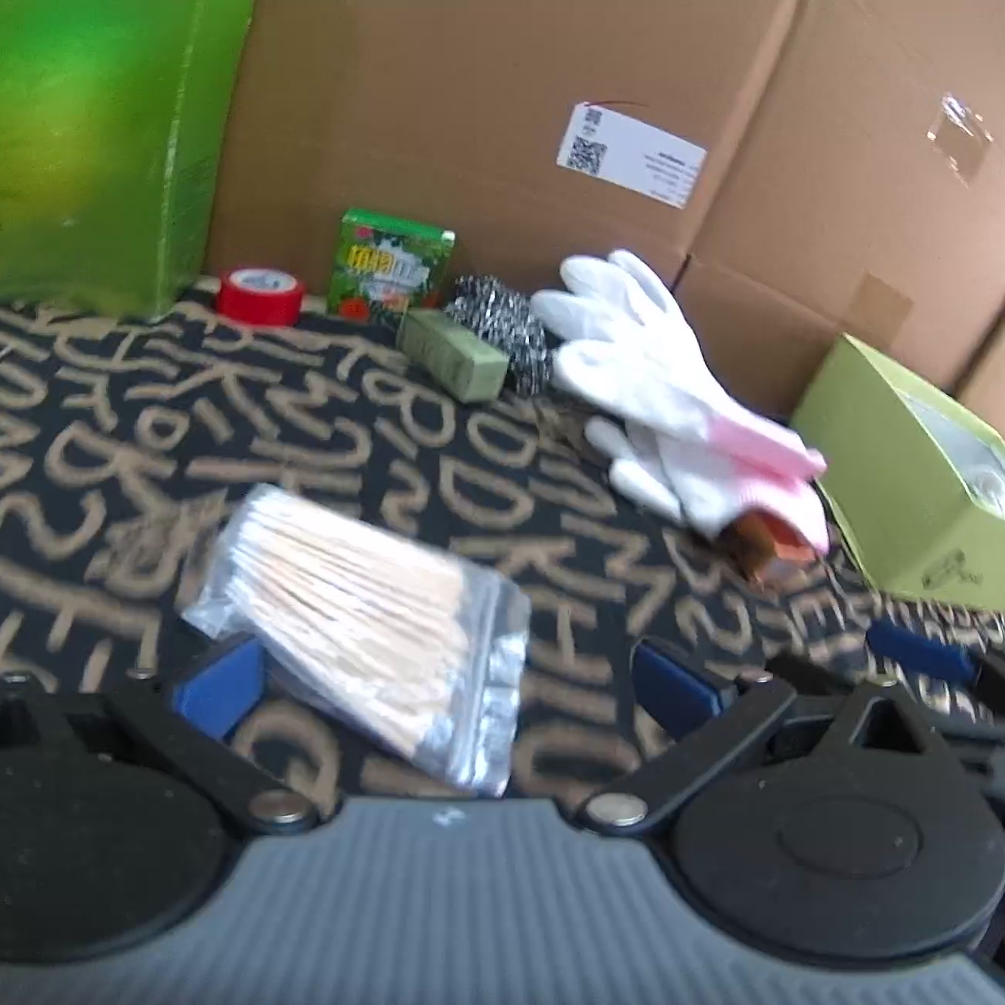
<question>The light-green box located at (465,364) narrower than 1.6 centimetres? (Y/N)</question>
<answer>N</answer>
<question>The big cardboard box located at (421,110) stays where it is. Does the light-green box located at (465,364) need to move up or down in the image to get there?</question>
<answer>up</answer>
